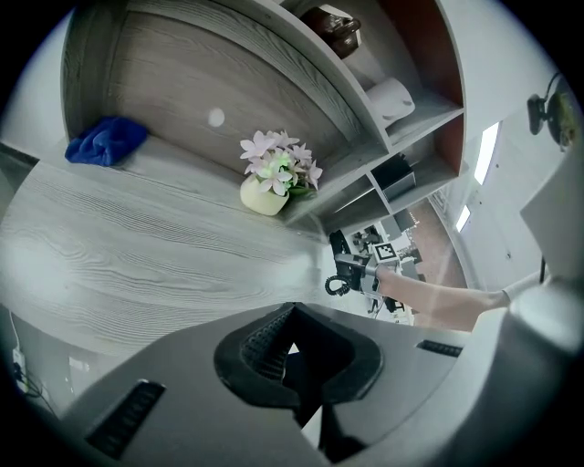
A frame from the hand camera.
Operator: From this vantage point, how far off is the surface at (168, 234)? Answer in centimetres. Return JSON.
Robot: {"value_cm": 19.4}
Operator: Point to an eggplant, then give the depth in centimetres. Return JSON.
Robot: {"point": null, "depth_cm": null}
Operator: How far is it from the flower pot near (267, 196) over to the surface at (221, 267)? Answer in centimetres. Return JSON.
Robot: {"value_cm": 19.5}
